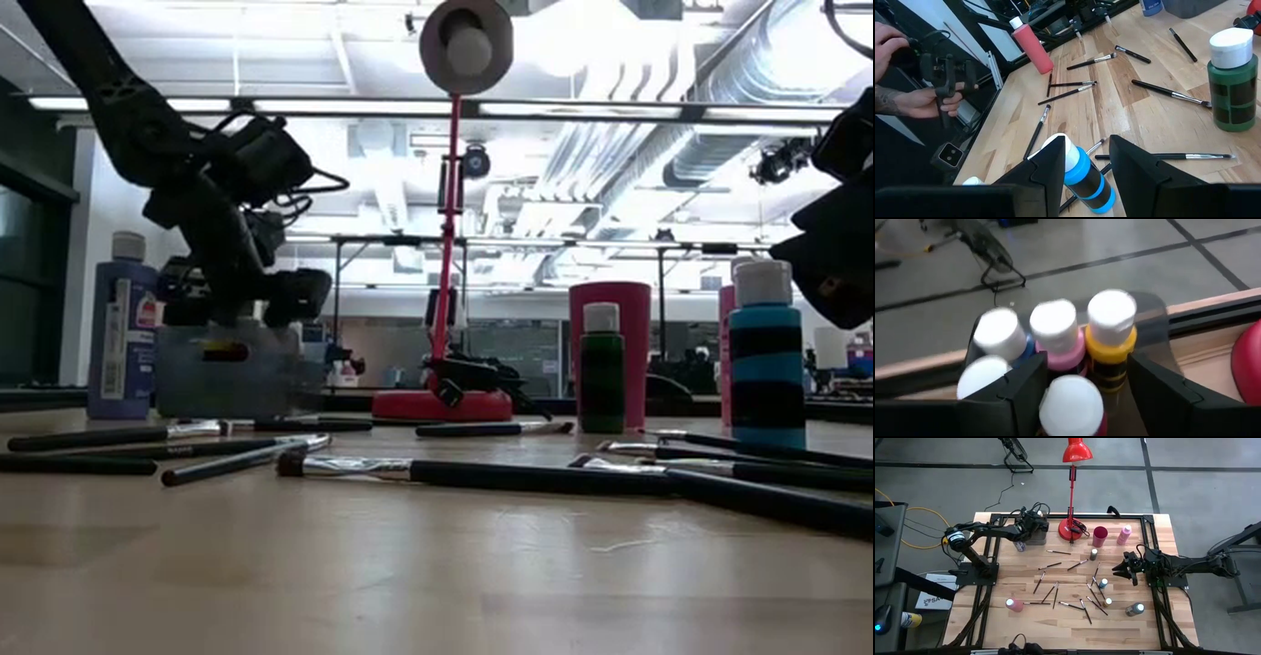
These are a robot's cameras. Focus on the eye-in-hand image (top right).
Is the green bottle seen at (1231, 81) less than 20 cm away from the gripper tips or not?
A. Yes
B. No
A
